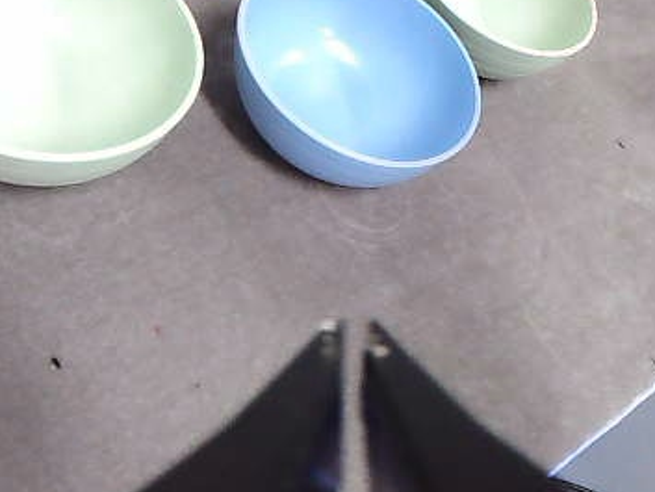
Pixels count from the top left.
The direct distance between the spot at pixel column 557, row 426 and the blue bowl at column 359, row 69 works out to 22 cm.
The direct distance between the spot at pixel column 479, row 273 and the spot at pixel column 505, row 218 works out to 5 cm.
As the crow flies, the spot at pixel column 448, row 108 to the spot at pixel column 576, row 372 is 16 cm.
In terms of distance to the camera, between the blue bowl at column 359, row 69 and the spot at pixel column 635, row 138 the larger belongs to the spot at pixel column 635, row 138.
